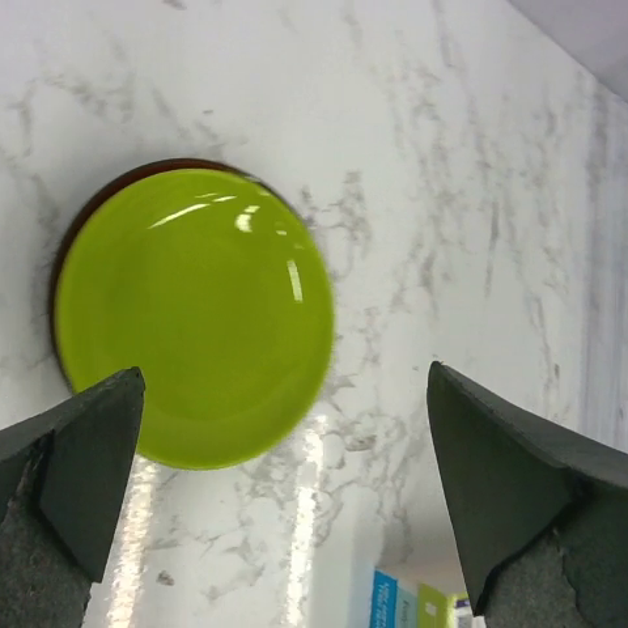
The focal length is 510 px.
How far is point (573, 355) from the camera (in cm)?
49.0
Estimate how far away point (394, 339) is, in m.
0.367
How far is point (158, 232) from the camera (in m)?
0.259
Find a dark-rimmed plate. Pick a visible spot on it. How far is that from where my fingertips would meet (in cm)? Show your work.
Where the fingertips would meet: pixel (282, 380), depth ≈ 14.9 cm
Dark-rimmed plate: pixel (72, 249), depth ≈ 22.3 cm
Forward = object depth - fingertip depth = 22.3 - 14.9 = 7.4 cm
Right of the fingertips ≈ -9.3 cm
Down from the fingertips ≈ -4.8 cm
Total distance = √(forward² + right² + down²) = √(7.4² + (-9.3)² + (-4.8)²) = 12.8 cm
